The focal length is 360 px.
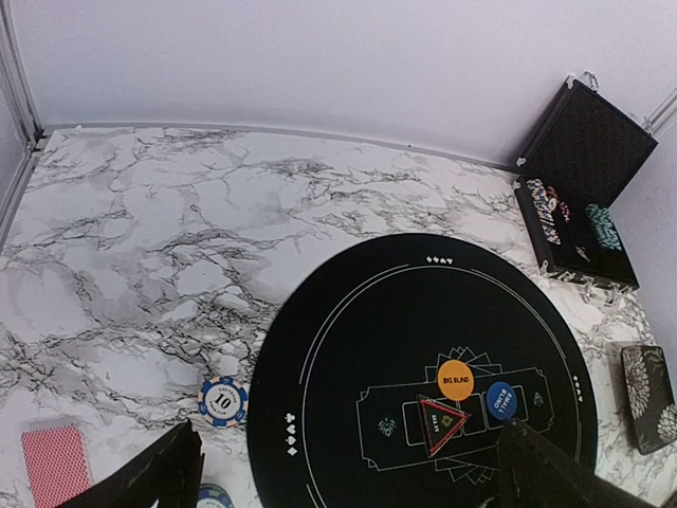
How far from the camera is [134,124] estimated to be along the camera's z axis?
0.447 meters

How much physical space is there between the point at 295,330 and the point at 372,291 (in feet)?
0.340

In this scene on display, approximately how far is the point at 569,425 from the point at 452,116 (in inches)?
20.23

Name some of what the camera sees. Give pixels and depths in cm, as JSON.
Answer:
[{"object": "blue button", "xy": [499, 400], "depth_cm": 38.1}]

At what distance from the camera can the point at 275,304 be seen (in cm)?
37.1

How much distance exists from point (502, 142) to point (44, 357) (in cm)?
76.7

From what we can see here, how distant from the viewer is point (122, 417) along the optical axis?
0.264 m

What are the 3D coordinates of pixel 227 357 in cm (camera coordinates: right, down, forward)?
(-11.4, 9.3, 32.6)

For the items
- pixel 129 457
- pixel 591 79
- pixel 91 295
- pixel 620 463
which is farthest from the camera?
pixel 591 79

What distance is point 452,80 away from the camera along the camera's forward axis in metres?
0.486

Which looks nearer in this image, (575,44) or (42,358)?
(42,358)

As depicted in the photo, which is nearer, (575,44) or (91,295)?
(91,295)

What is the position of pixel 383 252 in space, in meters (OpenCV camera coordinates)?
(0.048, -0.011, 0.445)

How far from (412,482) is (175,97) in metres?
0.571

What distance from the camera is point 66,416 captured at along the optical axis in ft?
0.796

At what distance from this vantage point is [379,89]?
0.492 m

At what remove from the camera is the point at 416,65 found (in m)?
0.459

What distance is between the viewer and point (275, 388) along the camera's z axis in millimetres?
323
